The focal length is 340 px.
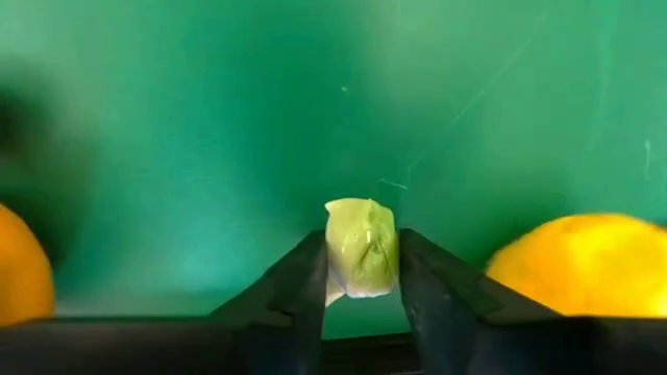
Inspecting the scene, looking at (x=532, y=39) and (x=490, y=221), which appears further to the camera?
(x=490, y=221)

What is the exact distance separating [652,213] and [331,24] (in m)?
0.118

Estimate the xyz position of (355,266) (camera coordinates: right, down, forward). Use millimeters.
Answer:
(7, 22, 96)

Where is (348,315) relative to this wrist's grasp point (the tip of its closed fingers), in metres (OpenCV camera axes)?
(-0.004, 0.029, 0.017)

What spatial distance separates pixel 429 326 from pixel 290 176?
0.056m

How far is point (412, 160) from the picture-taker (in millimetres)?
101

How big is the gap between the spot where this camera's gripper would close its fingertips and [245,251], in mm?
40

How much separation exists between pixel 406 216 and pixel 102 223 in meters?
0.097

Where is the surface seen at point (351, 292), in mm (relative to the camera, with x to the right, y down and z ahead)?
(6, 31, 99)

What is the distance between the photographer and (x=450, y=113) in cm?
9.5

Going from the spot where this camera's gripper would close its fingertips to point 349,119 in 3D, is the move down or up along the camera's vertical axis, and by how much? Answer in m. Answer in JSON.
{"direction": "up", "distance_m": 0.038}

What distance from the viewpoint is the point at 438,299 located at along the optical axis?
0.077 meters

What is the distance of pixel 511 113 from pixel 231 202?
0.282 feet

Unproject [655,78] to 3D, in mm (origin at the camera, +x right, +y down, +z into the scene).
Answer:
(88, -29, 91)

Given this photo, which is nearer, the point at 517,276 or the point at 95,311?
the point at 517,276

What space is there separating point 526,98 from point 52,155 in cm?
13.6

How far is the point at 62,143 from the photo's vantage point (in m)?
0.095

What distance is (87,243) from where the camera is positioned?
4.30 inches

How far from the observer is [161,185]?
0.333 feet

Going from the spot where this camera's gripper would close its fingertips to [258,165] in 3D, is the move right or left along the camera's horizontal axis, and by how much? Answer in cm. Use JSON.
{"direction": "left", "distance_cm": 3.2}

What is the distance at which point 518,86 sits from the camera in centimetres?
9.2

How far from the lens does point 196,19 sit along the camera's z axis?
3.27 inches

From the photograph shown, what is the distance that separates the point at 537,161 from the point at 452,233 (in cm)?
3.3

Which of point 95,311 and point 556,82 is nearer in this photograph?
point 556,82

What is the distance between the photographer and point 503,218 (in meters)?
0.109
